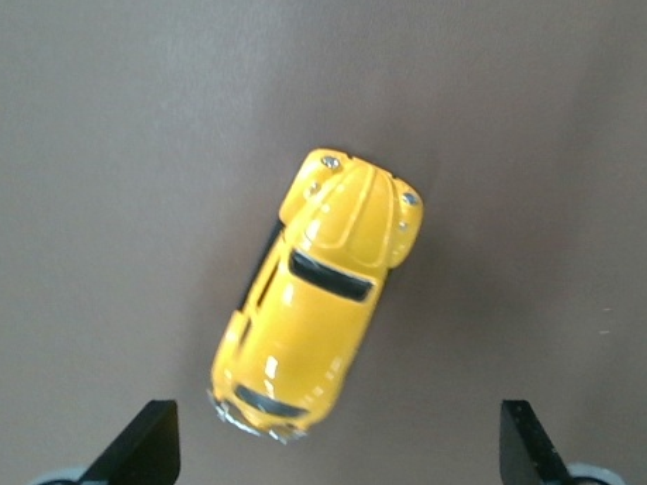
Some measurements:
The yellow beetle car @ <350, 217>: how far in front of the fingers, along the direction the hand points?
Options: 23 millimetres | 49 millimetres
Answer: 23 millimetres
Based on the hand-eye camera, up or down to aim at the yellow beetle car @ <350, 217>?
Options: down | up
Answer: up
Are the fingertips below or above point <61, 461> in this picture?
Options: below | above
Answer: above
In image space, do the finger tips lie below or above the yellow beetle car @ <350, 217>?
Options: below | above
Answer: below
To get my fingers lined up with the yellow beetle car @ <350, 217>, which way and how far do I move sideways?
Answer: Right: 2 millimetres
